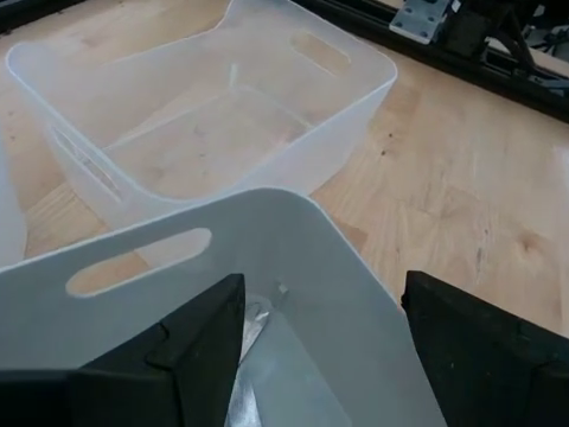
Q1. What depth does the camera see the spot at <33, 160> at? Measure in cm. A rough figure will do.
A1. Looks like 25 cm.

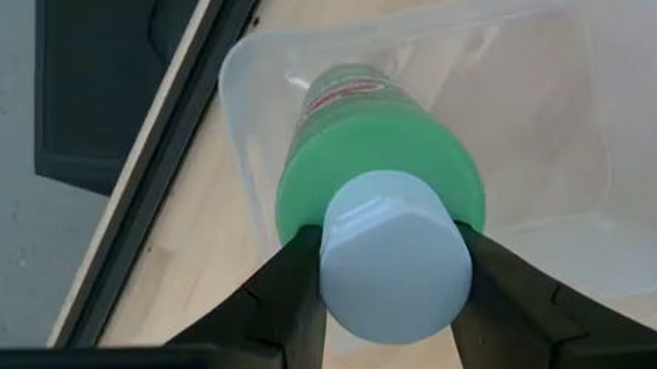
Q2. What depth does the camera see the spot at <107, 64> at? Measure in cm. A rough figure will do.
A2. Looks like 58 cm.

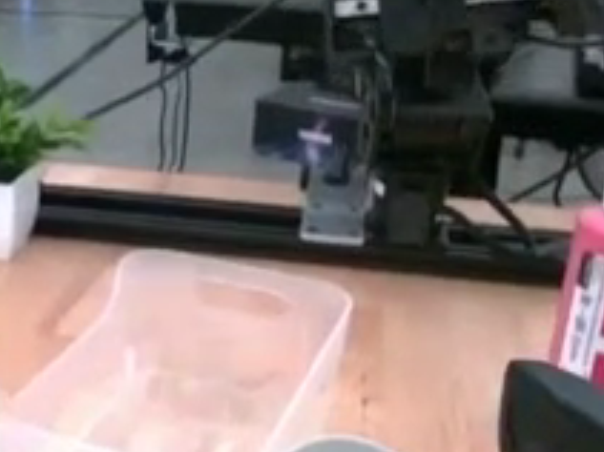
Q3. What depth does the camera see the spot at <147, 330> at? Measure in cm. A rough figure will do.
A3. Looks like 58 cm.

